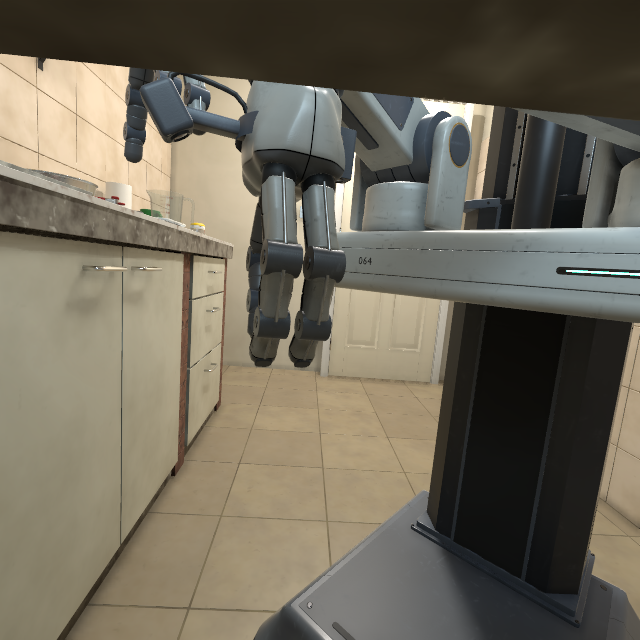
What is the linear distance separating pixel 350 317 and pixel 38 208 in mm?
2239

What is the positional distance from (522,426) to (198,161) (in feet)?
8.681

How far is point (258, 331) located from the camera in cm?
18.0

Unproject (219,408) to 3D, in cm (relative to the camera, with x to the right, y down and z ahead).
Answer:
(-54.3, 47.8, 194.5)

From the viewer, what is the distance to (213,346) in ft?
5.536

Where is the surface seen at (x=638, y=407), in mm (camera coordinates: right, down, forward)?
(1116, 307, 1260)

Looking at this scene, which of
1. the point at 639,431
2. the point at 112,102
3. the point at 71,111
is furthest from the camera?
the point at 112,102

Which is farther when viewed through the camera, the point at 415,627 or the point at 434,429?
the point at 434,429

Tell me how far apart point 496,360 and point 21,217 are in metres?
0.764

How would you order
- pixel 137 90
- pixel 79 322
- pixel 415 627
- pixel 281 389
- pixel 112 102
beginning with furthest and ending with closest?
pixel 281 389
pixel 112 102
pixel 79 322
pixel 415 627
pixel 137 90

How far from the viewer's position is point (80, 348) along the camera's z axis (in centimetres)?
67.1

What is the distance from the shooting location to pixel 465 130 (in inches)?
20.50

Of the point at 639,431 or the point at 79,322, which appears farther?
the point at 639,431

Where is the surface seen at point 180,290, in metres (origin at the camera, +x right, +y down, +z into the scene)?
(-0.459, -0.097, 1.185)

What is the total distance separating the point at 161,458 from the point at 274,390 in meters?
1.190

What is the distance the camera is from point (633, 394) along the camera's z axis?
1283 millimetres

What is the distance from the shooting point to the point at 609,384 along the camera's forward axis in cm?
55.2

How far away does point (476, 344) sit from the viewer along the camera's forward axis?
0.658 metres

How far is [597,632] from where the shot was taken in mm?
558

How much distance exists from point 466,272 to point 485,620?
55.0cm

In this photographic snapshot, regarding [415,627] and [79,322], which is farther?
[79,322]

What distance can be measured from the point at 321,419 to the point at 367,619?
1.364 m

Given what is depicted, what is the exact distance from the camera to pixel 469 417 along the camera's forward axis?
2.200ft
